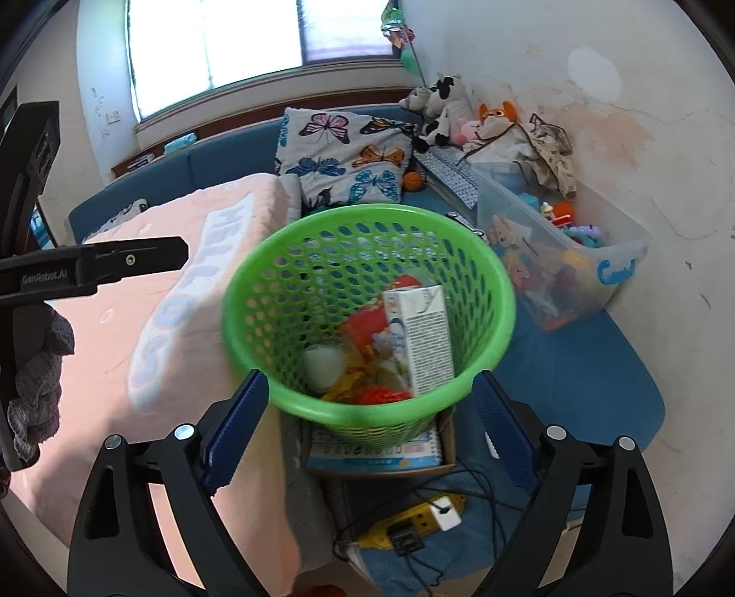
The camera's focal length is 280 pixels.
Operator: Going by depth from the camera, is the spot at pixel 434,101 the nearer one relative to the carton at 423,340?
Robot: no
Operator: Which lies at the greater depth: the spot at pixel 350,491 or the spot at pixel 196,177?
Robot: the spot at pixel 196,177
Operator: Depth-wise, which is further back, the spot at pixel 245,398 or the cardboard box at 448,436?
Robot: the cardboard box at 448,436
